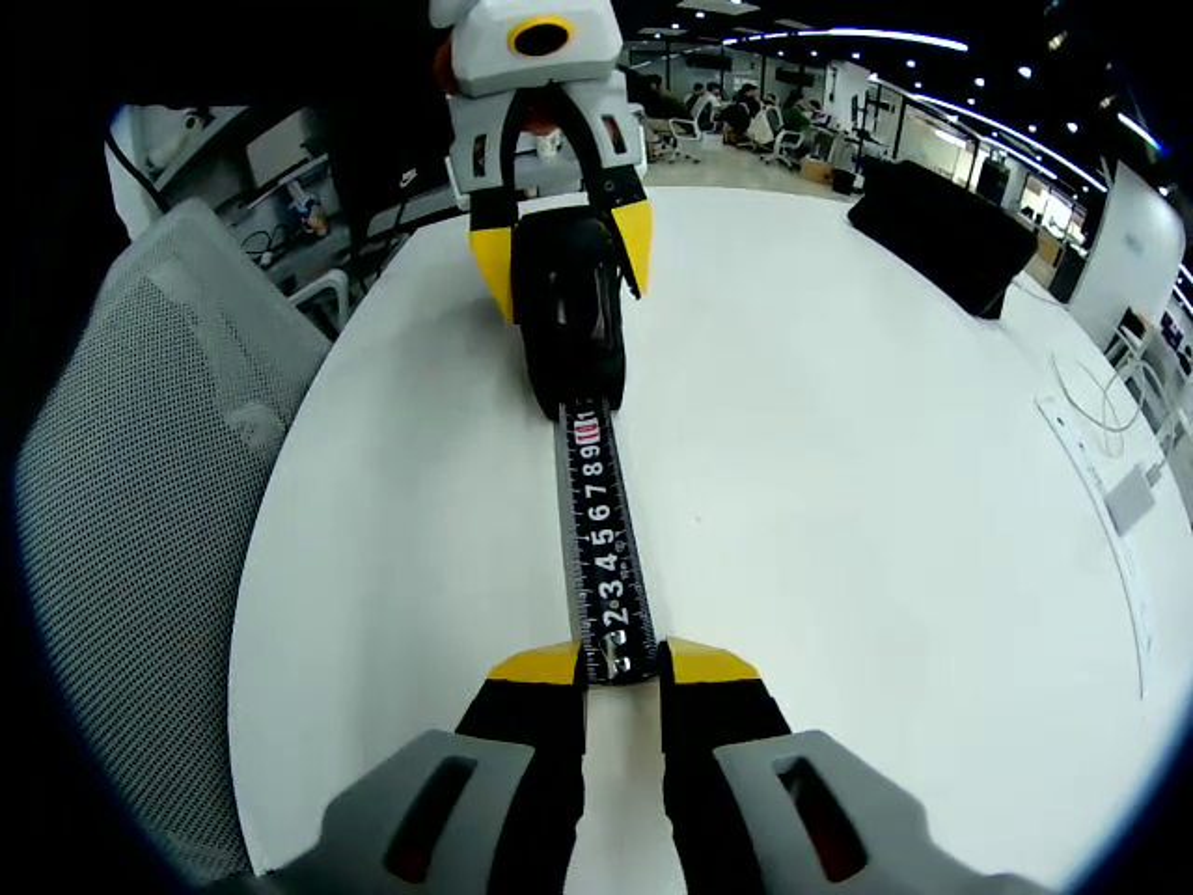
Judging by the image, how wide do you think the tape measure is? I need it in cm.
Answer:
2.4 cm.
